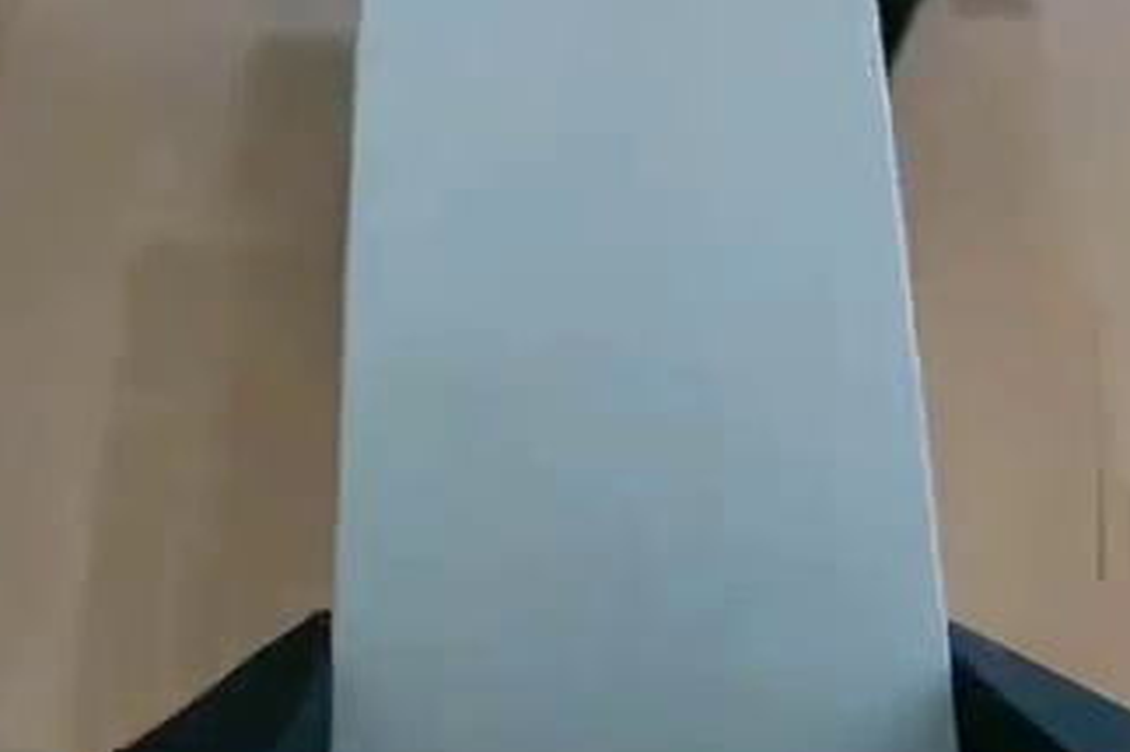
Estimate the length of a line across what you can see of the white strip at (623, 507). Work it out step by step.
Real span ≈ 4.8 cm
Opposite edges: (341, 507), (932, 507)
Span in the image = 932 - 341 = 591 px
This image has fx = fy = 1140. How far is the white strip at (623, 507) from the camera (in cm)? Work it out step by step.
Distance from the camera = focal length × real span / span in the image = 1140 × 4.8 / 591 = 9.3 cm
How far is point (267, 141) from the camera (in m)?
0.217
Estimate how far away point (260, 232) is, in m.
0.211
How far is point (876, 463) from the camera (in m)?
0.092
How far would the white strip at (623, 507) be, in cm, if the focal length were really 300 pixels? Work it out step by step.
Distance from the camera = focal length × real span / span in the image = 300 × 4.8 / 591 = 2.4 cm
